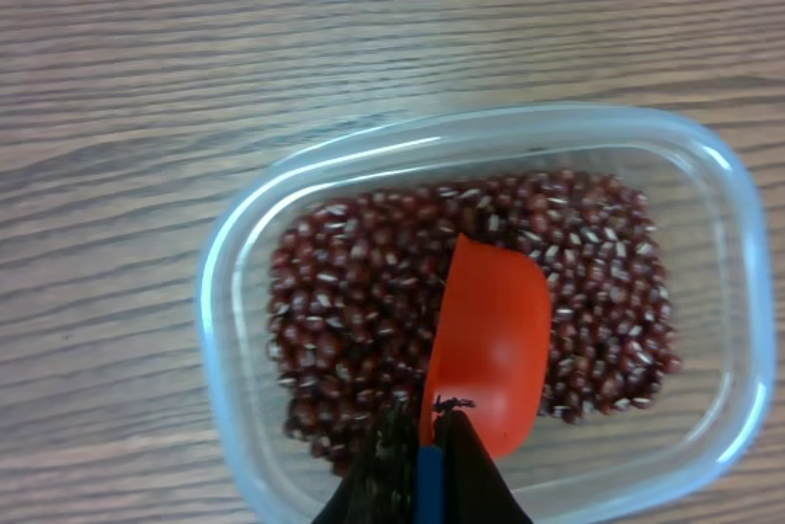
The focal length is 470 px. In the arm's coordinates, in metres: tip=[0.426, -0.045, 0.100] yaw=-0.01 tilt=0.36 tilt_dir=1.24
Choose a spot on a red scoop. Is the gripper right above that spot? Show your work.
Red scoop: at (493, 342)
Going straight down, the gripper lands at: (415, 353)
Offset right in the picture ≈ 0.019 m
Offset up in the picture ≈ 0.010 m
Picture right, in the arm's axes = (cos(yaw), sin(yaw)) = (cos(-0.01), sin(-0.01)) = (1.000, -0.010)
Picture up, in the arm's axes = (-sin(yaw), cos(yaw)) = (0.010, 1.000)
Move = offset right × picture right + offset up × picture up = 0.019 × (1.000, -0.010) + 0.010 × (0.010, 1.000) = (0.019, 0.010) m
Target = tip + move = (0.426, -0.045) + (0.019, 0.010) = (0.445, -0.035) m
Length of the move = √(0.019² + 0.010²) = 0.021 m
Lined up (within 0.02 m)? 0.021 ≥ 0.02, so no
